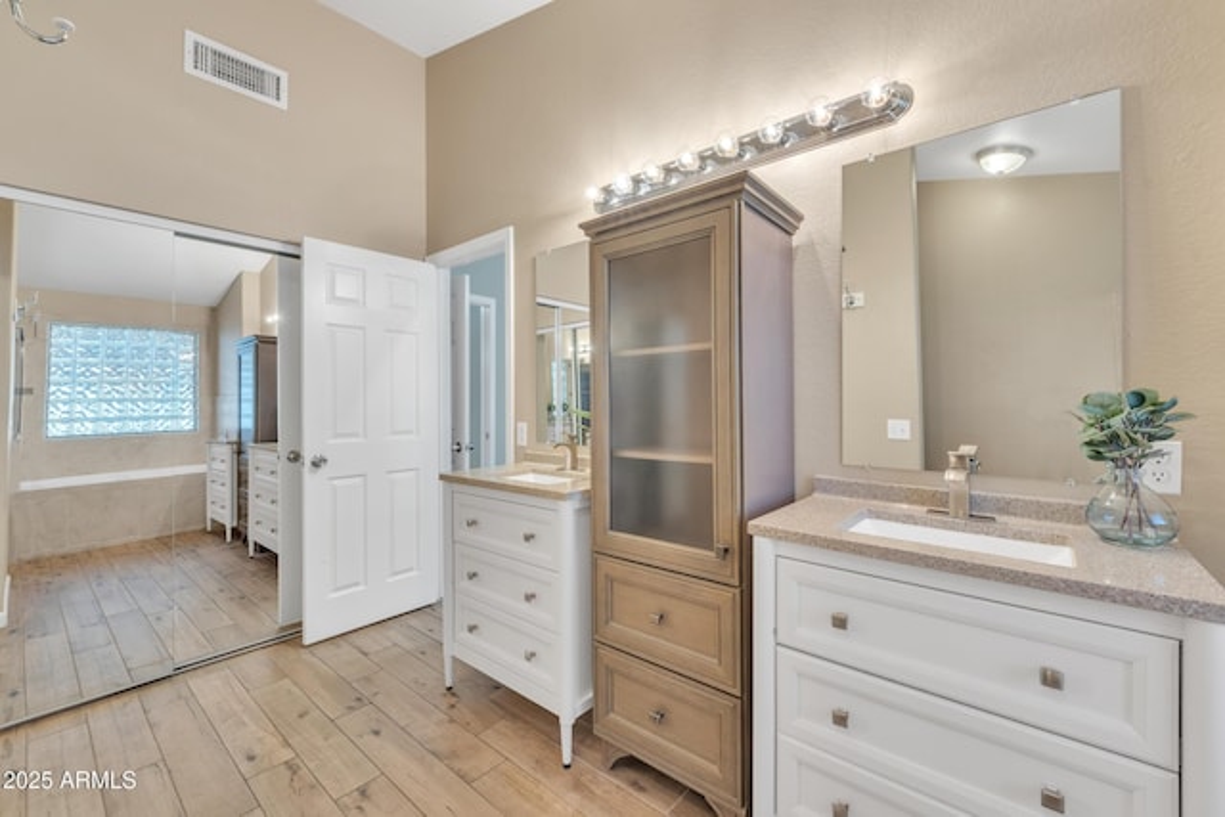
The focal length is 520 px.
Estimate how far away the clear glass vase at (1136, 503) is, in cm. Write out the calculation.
Edge pixels: (1085, 516), (1176, 516)
True size ≈ 20.5 cm
Size in the image = 1176 − 1085 = 91 px
Distance = focal length × true size / size in the image = 520 × 20.5 / 91 = 117.1 cm
